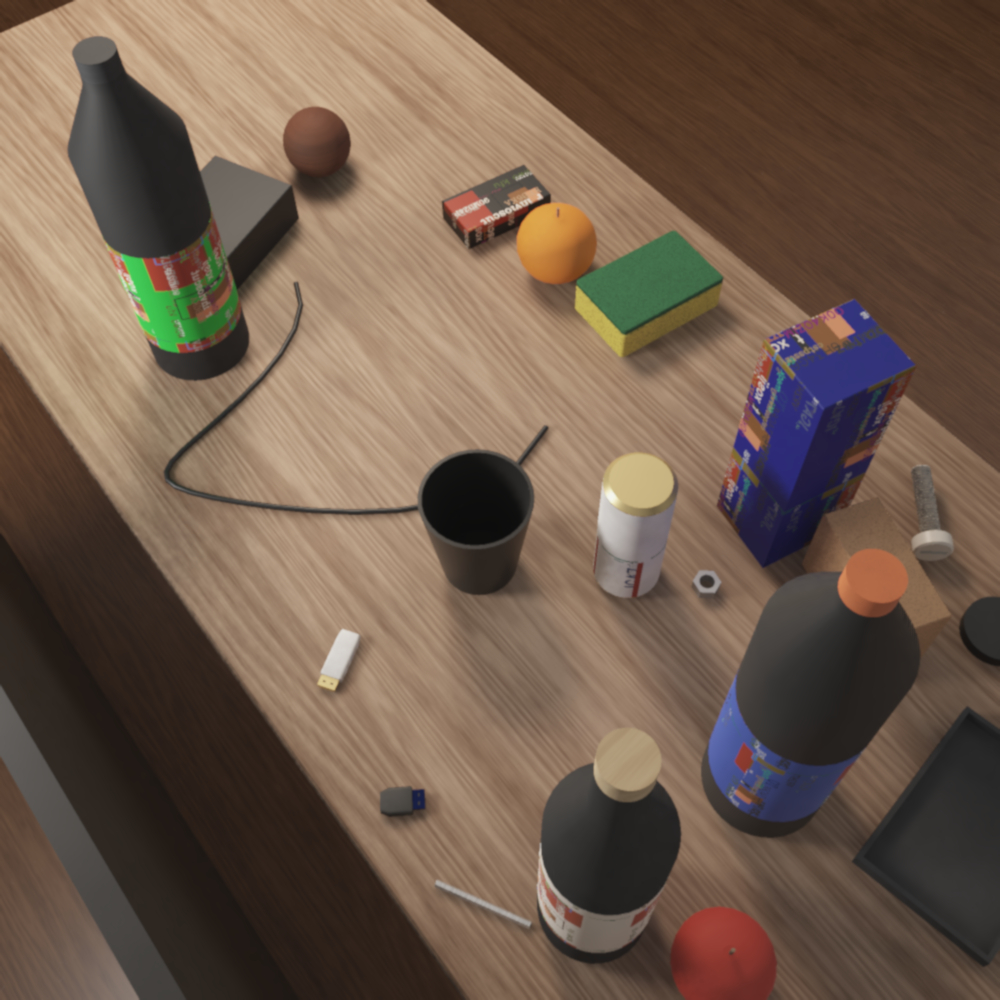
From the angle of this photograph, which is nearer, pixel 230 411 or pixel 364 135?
pixel 230 411

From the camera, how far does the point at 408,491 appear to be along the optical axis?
37.80 inches

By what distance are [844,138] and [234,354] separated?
173.5cm

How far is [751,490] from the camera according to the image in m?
0.877

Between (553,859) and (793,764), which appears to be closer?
(553,859)

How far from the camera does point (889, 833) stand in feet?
2.636

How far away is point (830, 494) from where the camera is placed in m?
0.861

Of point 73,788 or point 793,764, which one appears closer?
point 793,764

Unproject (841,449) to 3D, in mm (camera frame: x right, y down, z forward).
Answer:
(238, -35, 802)

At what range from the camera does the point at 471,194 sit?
1.107 m

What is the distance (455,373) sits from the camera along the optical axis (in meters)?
1.025

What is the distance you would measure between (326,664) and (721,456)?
1.223 feet

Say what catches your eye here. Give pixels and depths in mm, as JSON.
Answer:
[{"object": "sponge", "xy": [648, 293], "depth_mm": 1021}]

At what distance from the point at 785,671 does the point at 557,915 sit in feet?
0.694

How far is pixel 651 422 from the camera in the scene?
0.994 m

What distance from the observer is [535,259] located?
1035 millimetres

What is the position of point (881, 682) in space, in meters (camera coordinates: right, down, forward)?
(0.199, 0.095, 0.598)

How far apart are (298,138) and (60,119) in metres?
0.292
